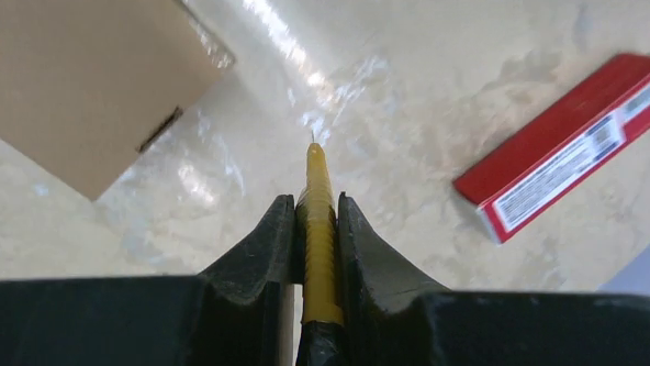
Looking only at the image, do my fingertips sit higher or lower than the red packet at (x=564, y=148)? Lower.
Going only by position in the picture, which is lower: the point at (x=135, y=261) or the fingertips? The point at (x=135, y=261).
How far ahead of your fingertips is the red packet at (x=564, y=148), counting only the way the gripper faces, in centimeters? 12.9cm.
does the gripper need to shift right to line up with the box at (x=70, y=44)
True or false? False.
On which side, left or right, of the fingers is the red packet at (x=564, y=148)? Right.
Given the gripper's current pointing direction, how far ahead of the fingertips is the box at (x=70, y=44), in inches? 2.9in.
